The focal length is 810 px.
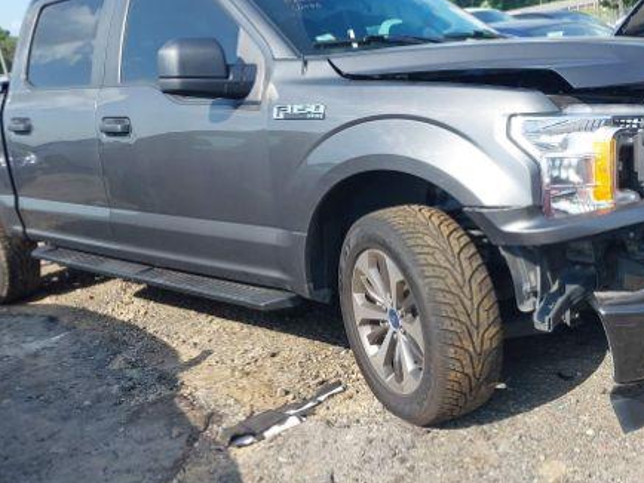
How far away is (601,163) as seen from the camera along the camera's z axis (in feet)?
8.68

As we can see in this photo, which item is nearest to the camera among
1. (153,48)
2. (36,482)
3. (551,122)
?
(551,122)

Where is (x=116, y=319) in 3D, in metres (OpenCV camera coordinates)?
(-1.29, 0.49, 5.16)

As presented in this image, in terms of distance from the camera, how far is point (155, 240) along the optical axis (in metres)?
4.31

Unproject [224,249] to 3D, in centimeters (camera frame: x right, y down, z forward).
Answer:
(-46, 4, 392)

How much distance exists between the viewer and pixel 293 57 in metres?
3.52

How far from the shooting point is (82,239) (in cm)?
490

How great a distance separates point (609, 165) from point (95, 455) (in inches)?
91.4

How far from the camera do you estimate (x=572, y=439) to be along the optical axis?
10.0 feet

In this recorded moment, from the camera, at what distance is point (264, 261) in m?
3.75

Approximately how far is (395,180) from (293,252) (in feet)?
1.84

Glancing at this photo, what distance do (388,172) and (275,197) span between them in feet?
1.84

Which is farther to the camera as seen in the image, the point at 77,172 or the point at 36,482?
the point at 77,172

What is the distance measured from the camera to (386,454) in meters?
3.10

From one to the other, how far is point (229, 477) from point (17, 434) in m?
1.18

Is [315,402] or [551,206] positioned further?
[315,402]

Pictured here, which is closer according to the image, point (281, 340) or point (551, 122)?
point (551, 122)

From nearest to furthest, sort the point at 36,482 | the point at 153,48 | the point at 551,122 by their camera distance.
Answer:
the point at 551,122
the point at 36,482
the point at 153,48

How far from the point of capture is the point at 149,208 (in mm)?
4265

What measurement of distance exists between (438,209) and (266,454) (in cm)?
118

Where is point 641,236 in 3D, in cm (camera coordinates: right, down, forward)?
(111, -2, 278)

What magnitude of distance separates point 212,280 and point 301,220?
81 cm

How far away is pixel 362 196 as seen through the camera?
3.58 m
